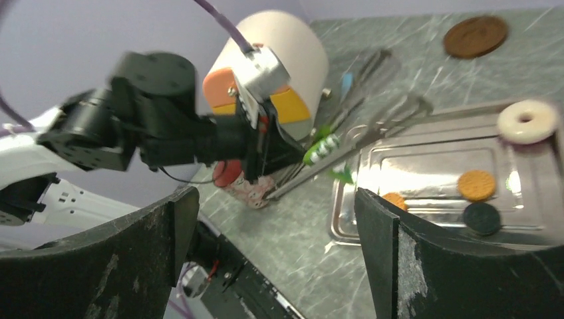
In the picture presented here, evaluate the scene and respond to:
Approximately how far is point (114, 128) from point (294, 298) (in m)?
0.392

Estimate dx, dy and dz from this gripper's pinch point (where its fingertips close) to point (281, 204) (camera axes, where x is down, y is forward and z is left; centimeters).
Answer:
(8.1, 47.8, 0.8)

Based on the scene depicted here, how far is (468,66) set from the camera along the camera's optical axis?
555 mm

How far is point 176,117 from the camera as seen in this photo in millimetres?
270

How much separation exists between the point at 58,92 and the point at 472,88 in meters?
0.841

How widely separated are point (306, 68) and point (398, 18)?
354 millimetres

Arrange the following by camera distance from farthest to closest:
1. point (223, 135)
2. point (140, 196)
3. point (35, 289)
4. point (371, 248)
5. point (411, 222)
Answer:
point (140, 196) > point (223, 135) > point (371, 248) > point (411, 222) > point (35, 289)

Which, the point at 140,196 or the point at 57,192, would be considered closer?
the point at 57,192

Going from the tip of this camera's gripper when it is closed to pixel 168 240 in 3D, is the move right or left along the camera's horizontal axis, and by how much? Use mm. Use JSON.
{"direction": "left", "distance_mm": 40}

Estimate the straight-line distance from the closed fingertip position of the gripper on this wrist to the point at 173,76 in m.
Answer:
0.169

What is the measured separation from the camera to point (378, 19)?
2.567 feet

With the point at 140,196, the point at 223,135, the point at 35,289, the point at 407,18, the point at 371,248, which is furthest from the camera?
the point at 140,196

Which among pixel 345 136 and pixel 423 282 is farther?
pixel 345 136

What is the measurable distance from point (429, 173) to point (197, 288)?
1.701 ft

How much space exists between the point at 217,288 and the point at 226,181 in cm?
22.2

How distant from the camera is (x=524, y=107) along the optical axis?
0.425 meters

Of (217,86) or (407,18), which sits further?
(407,18)

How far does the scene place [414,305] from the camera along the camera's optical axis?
3.06 inches

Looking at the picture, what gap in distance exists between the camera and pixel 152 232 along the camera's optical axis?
9.8 centimetres

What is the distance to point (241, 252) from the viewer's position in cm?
61.6

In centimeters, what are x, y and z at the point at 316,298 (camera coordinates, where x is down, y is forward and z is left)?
(23.4, 47.8, -4.8)

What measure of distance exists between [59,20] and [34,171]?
0.440 metres

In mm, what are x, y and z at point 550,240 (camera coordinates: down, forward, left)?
(103, 359, -331)

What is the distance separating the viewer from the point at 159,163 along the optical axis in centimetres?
30.8

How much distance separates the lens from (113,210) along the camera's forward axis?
480 mm

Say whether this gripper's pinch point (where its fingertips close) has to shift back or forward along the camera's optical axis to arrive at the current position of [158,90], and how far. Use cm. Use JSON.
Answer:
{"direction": "forward", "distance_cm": 9.4}

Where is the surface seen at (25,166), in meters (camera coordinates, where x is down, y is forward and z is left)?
(0.009, 0.315, 0.289)
